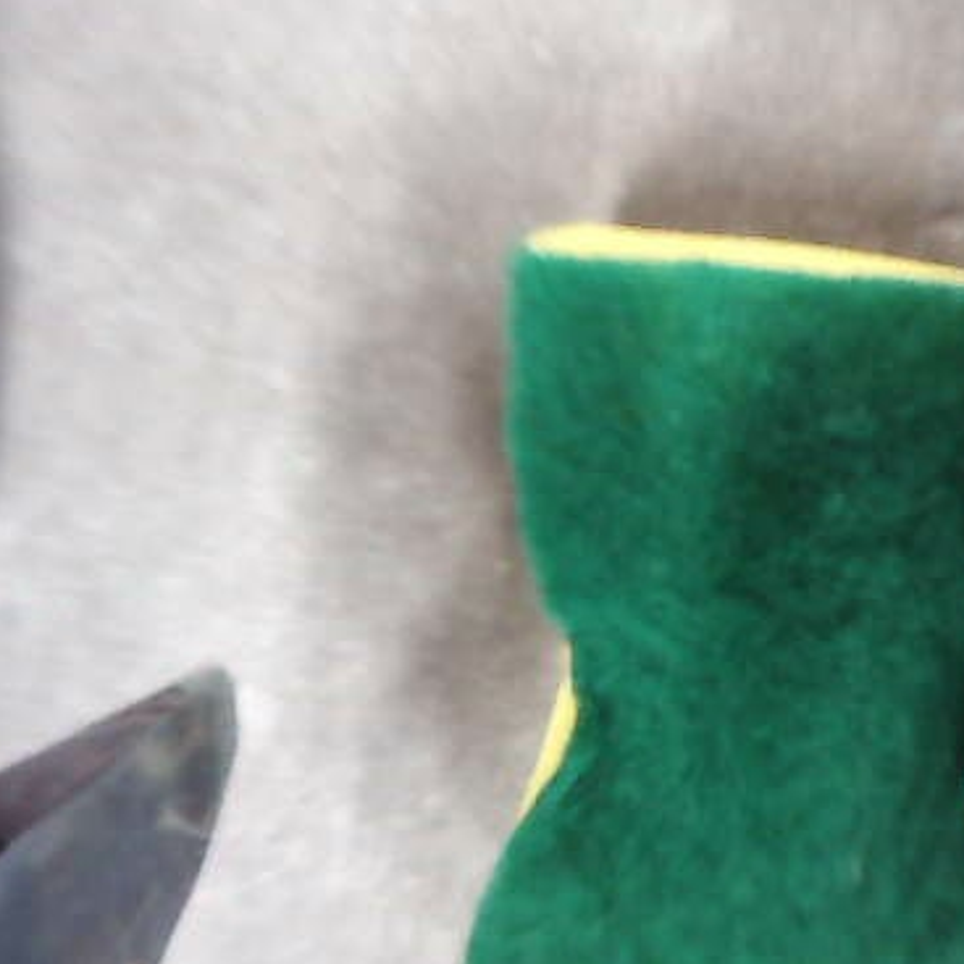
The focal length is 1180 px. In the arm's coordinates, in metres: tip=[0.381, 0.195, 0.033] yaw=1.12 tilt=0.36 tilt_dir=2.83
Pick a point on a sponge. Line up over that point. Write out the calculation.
Sponge: pixel (818, 634)
Where the gripper would land: (639, 698)
Gap right in the image ≈ 0.019 m
Gap up in the image ≈ 0.009 m
Image right, in the arm's axes = (cos(yaw), sin(yaw)) = (cos(1.12), sin(1.12)) = (0.436, 0.900)
Image up, in the arm's axes = (-sin(yaw), cos(yaw)) = (-0.900, 0.436)
Move = gap right × image right + gap up × image up = 0.019 × (0.436, 0.900) + 0.009 × (-0.900, 0.436) = (0.000, 0.021) m
Goal = tip + move = (0.381, 0.195) + (0.000, 0.021) = (0.381, 0.216) m
Distance to move = √(0.000² + 0.021²) = 0.021 m
Lined up to begin with (within 0.02 m)? 0.021 ≥ 0.02, so no
